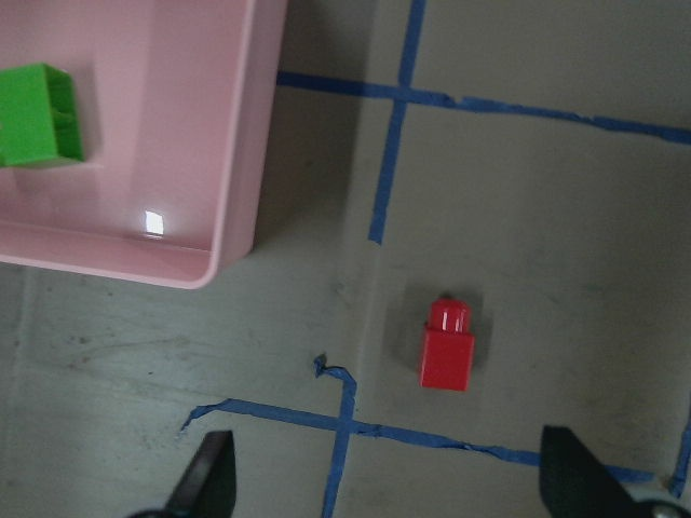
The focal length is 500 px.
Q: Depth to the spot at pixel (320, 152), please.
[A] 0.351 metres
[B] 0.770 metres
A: A
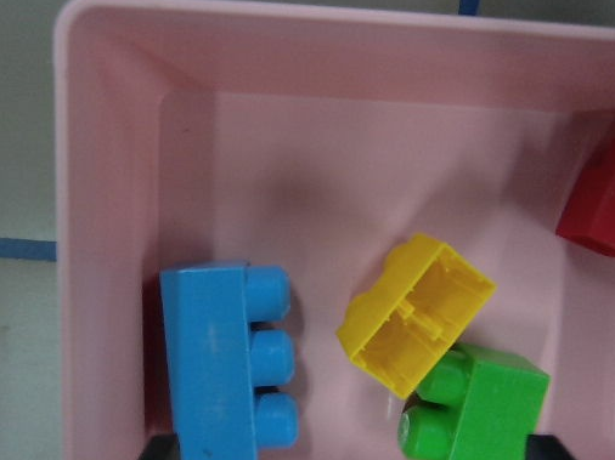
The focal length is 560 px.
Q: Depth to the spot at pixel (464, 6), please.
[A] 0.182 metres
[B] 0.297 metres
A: B
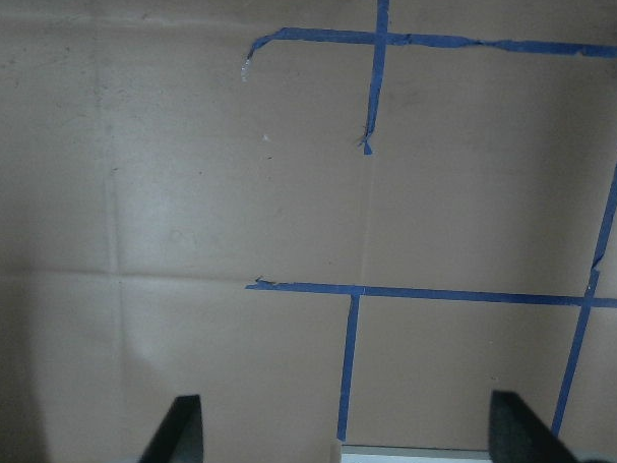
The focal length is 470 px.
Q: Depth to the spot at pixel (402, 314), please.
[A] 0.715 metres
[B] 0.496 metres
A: B
